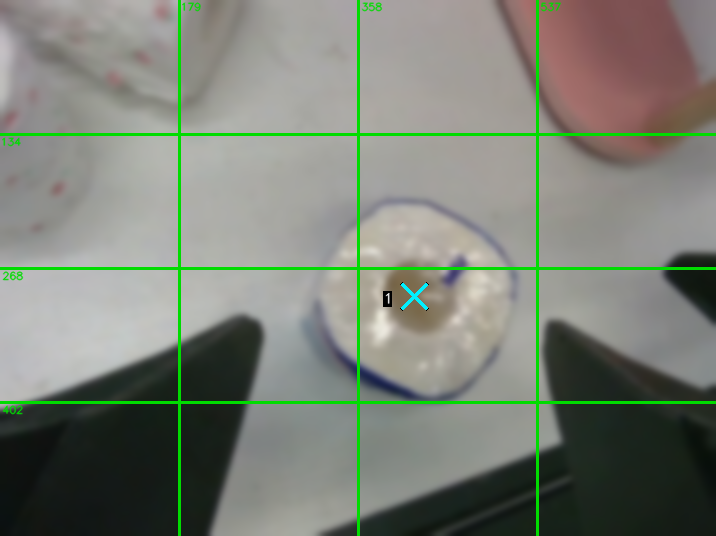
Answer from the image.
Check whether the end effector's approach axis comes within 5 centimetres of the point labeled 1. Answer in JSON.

{"value": false}

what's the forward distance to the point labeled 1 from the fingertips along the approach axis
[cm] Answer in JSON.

{"value_cm": 7.0}

